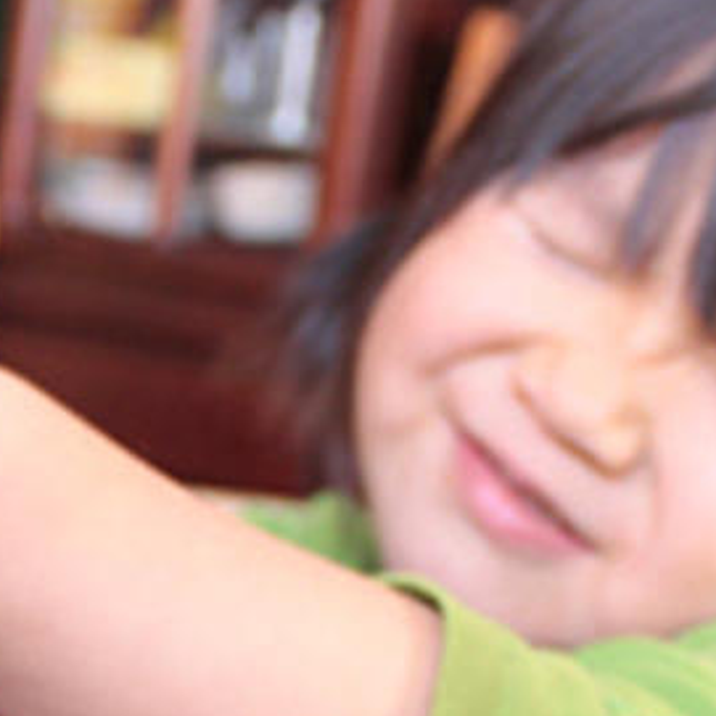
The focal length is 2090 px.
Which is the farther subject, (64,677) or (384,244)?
(384,244)

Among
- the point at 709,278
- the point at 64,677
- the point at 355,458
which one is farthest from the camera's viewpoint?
the point at 355,458

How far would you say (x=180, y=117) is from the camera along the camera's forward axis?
2937mm

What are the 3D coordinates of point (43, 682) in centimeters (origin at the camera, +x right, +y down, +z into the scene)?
(-7, 7, 44)

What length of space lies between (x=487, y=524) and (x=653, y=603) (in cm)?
6

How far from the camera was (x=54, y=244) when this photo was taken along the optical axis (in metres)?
2.97

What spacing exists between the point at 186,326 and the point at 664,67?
213 centimetres

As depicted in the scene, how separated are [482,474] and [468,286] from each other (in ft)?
0.24

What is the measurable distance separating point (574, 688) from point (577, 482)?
22cm

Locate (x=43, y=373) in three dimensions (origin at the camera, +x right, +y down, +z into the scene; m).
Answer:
(-0.45, 0.02, 2.98)

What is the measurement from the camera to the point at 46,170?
3.00m

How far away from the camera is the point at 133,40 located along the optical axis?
3.01 meters

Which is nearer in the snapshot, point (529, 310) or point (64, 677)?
point (64, 677)

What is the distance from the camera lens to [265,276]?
2.81 meters

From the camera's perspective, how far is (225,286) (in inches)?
112

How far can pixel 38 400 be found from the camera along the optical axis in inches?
17.8

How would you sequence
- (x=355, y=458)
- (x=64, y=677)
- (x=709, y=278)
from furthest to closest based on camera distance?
(x=355, y=458) → (x=709, y=278) → (x=64, y=677)

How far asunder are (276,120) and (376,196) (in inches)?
8.6

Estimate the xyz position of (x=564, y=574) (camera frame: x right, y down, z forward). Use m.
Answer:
(0.07, 0.07, 0.72)

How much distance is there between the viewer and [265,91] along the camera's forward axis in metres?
2.91

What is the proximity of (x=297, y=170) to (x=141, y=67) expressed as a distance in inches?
12.3

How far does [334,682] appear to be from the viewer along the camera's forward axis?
459mm

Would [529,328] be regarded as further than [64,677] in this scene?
Yes
